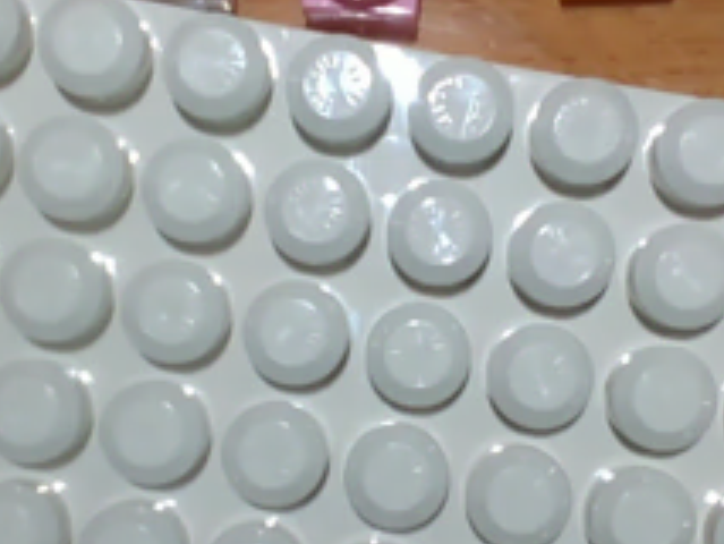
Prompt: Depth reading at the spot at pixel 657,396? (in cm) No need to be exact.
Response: 39 centimetres

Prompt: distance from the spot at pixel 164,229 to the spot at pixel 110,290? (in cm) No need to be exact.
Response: 2 centimetres

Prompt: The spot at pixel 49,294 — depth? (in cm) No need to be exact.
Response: 39 centimetres

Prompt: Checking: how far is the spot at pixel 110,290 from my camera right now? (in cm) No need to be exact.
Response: 40 centimetres

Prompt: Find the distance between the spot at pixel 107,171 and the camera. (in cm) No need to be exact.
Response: 39 centimetres

